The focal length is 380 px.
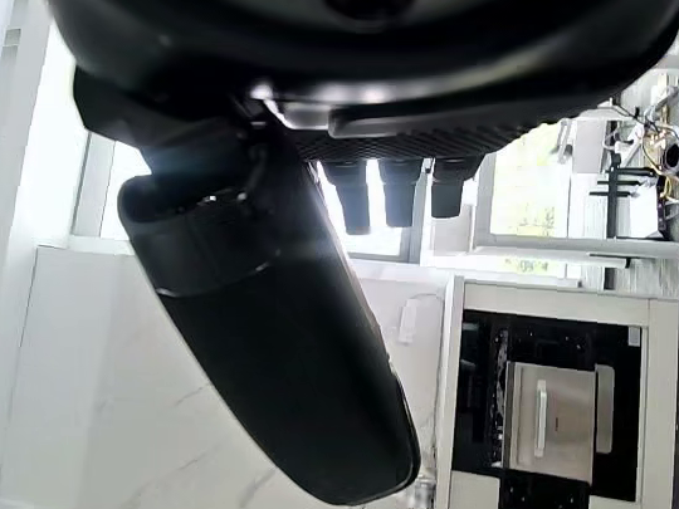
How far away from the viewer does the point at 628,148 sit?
4.950 feet

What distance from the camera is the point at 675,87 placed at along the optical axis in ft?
4.224

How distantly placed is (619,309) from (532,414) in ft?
1.717

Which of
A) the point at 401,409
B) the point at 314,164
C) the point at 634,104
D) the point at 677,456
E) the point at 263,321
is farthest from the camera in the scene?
the point at 634,104

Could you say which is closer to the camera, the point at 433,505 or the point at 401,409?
the point at 401,409

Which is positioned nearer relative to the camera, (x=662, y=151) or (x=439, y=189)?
(x=439, y=189)

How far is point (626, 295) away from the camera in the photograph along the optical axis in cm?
120.2

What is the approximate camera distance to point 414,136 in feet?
0.230

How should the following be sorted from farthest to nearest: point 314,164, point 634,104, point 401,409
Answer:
point 634,104 → point 314,164 → point 401,409

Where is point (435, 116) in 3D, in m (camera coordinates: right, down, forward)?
(0.014, -0.020, 0.054)

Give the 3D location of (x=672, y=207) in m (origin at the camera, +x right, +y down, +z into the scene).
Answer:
(1.133, -0.158, 1.250)

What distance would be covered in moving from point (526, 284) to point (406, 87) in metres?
1.384

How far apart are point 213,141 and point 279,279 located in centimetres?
2.3

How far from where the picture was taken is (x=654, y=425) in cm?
112.9

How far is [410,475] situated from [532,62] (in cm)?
8.9

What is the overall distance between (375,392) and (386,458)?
18 mm

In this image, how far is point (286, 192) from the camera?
60 millimetres

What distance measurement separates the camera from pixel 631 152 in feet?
4.817

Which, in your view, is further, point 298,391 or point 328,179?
point 328,179

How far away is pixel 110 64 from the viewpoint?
5.0cm

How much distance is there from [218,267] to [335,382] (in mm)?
31

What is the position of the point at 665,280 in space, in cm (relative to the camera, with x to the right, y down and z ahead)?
(110.5, 9.0, 124.1)

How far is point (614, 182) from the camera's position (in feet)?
4.935
